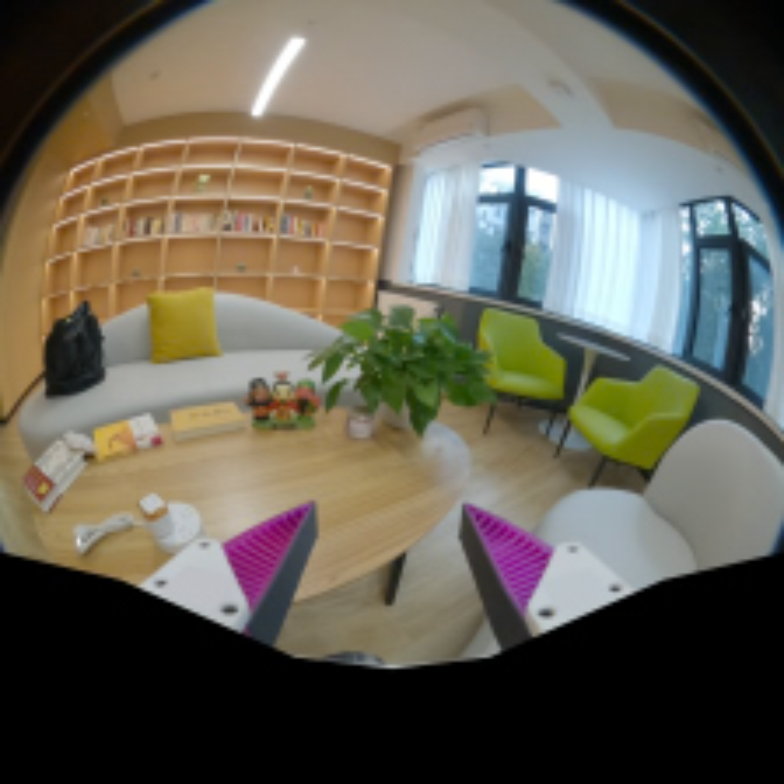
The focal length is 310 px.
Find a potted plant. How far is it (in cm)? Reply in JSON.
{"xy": [404, 362], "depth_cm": 71.5}
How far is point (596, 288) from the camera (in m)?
2.441
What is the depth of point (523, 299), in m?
2.897
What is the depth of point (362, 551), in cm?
44.2
